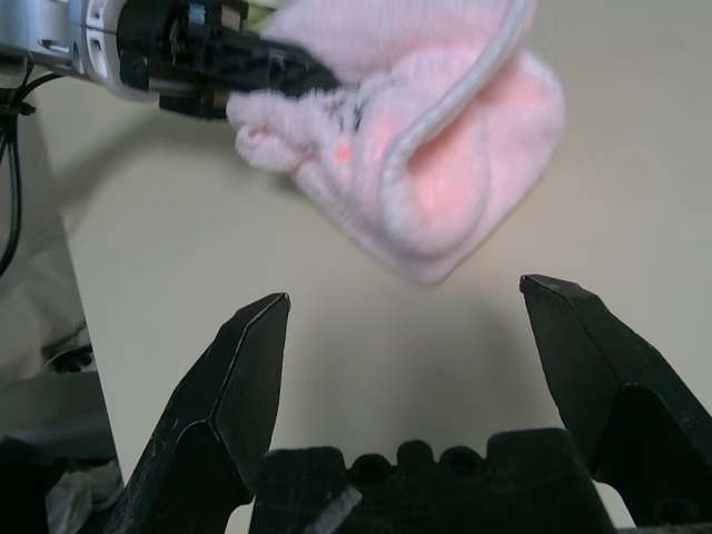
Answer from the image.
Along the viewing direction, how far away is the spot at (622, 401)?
7.8 centimeters
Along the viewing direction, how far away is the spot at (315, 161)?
20.8 centimeters
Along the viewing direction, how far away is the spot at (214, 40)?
20.6 centimeters
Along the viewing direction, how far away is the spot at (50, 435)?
42.5 centimeters
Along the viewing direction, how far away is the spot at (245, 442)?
8.7 centimeters
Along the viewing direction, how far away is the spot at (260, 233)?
25.2 centimeters
